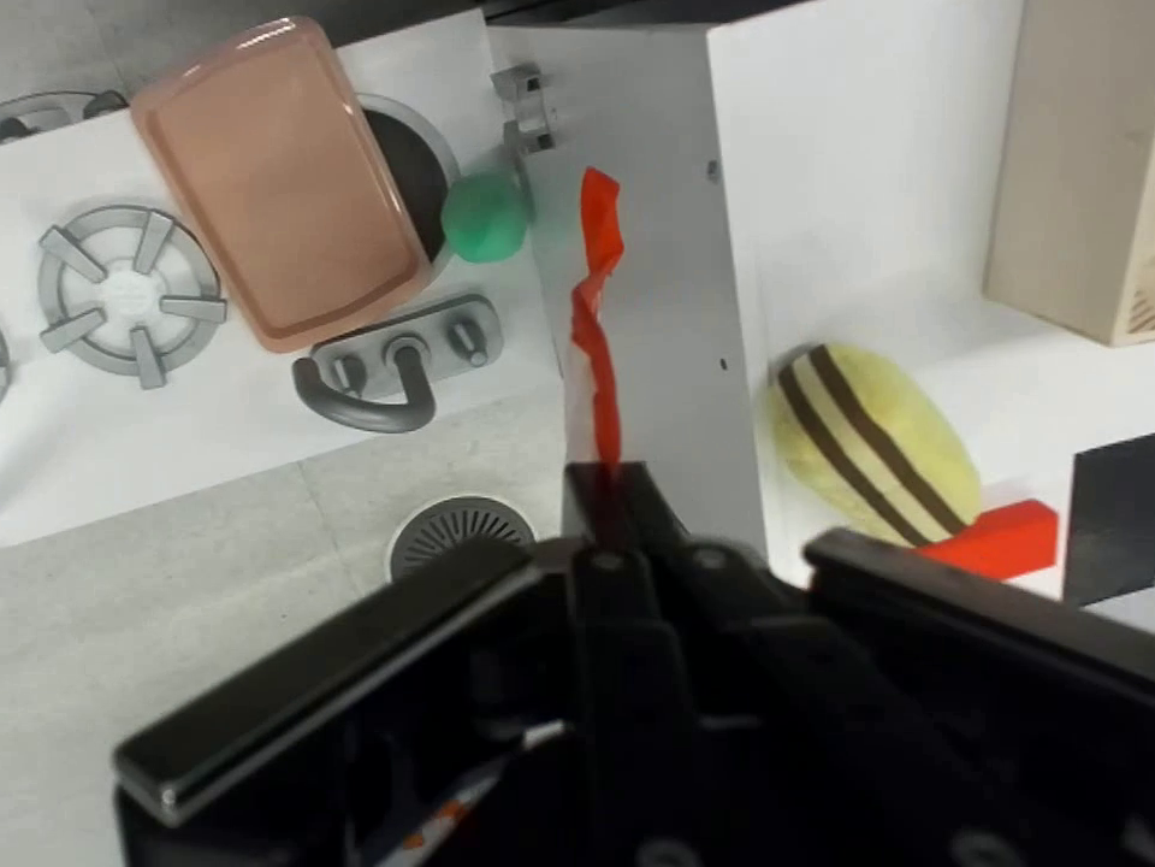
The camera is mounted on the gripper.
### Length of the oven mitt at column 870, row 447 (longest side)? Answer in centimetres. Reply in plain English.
The object referred to as the oven mitt at column 870, row 447 is roughly 8.8 cm long.

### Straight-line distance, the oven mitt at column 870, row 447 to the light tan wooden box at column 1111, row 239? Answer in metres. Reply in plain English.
The 3D distance between the oven mitt at column 870, row 447 and the light tan wooden box at column 1111, row 239 comes to 0.097 m.

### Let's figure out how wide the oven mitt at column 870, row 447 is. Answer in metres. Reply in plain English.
The estimated width of the oven mitt at column 870, row 447 is 0.050 m.

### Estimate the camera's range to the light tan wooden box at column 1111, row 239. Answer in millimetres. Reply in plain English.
From the viewpoint of this photo, the light tan wooden box at column 1111, row 239 is 283 mm away.

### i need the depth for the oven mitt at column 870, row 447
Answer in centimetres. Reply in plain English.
From where the picture was taken, the oven mitt at column 870, row 447 is about 30.5 cm away.

